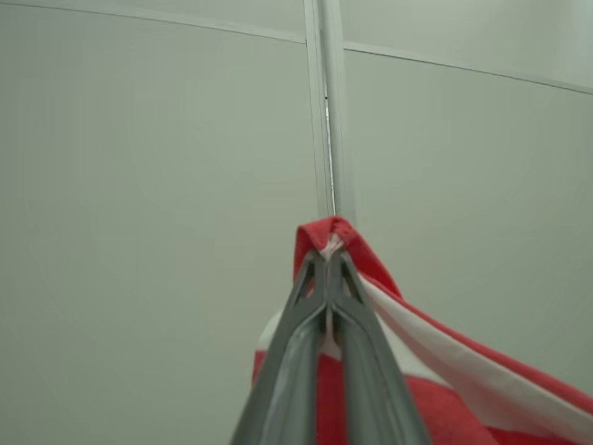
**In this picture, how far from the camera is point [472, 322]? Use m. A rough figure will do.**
0.44 meters.

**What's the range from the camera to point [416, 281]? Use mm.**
443 millimeters.

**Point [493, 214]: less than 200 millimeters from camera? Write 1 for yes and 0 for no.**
0

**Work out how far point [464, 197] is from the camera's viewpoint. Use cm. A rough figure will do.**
50 centimeters.

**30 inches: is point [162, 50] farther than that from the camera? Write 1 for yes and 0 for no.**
0

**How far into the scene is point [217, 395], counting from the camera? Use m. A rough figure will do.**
0.39 meters.

